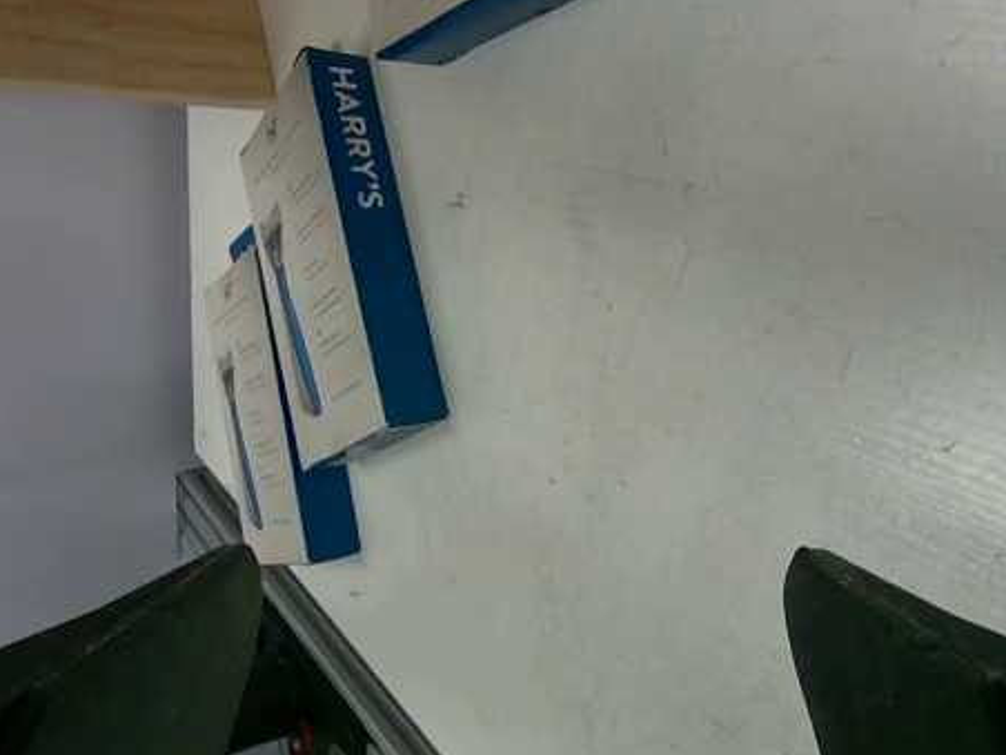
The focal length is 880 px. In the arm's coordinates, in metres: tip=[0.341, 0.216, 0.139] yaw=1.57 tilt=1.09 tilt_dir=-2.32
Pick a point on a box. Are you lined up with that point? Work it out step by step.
Box: at (332, 234)
Going straight down, the gripper lands at: (938, 446)
Gap right in the image ≈ -0.287 m
Gap up in the image ≈ 0.053 m
Image right, in the arm's axes = (cos(yaw), sin(yaw)) = (cos(1.57), sin(1.57)) = (0.001, 1.000)
Image up, in the arm's axes = (-sin(yaw), cos(yaw)) = (-1.000, 0.001)
Move = gap right × image right + gap up × image up = -0.287 × (0.001, 1.000) + 0.053 × (-1.000, 0.001) = (-0.053, -0.287) m
New position = tip + move = (0.341, 0.216) + (-0.053, -0.287) = (0.288, -0.071) m
Distance to move = √((-0.053)² + (-0.287)²) = 0.292 m
Lined up (within 0.02 m)? 0.292 ≥ 0.02, so no
